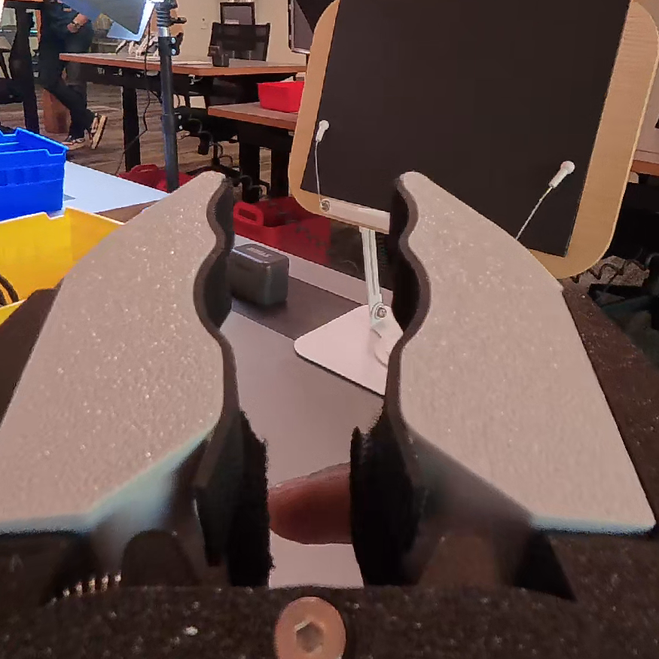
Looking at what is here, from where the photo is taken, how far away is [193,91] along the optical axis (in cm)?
267.4

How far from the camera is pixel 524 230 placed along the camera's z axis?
509mm

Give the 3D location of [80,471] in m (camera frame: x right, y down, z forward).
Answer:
(-0.027, 0.014, 0.071)

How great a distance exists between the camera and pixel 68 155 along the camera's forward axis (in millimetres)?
4403

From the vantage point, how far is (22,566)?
6.3cm

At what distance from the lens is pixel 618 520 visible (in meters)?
0.069

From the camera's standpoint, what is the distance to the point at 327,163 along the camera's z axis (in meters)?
0.618

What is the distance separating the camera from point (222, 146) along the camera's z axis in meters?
3.938

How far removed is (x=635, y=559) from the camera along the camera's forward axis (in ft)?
0.216

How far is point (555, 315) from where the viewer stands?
9.1 cm
